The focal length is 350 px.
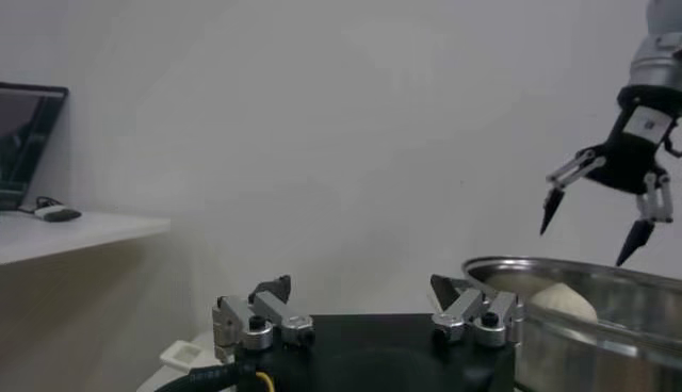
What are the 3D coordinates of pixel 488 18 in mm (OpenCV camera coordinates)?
(255, -319, 614)

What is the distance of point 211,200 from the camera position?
661 millimetres

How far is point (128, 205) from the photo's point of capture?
669 millimetres

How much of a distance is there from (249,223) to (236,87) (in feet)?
0.828

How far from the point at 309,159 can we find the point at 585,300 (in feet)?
1.534

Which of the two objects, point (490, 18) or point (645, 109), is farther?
point (490, 18)

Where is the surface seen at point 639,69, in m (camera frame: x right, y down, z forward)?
(0.328, -0.144, 0.385)

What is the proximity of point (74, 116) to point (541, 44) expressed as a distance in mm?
877

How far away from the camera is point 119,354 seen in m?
0.694

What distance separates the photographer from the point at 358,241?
0.653 m

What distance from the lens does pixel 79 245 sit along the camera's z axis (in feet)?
1.441

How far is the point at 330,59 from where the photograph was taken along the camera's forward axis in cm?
63.3

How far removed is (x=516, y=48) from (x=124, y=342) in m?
0.929

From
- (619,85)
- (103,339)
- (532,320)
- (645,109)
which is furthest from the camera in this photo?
(103,339)

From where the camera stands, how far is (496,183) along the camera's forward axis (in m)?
0.631

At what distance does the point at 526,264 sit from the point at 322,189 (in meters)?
0.355

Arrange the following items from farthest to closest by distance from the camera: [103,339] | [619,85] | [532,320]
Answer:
[103,339] → [619,85] → [532,320]

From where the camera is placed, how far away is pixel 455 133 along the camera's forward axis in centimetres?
62.9

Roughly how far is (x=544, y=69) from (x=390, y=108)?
278 mm

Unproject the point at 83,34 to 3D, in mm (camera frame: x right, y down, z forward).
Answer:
(-495, -312, 657)

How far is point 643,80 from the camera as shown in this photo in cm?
38.0

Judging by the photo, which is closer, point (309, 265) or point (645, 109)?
point (645, 109)

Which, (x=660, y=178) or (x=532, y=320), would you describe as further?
(x=660, y=178)
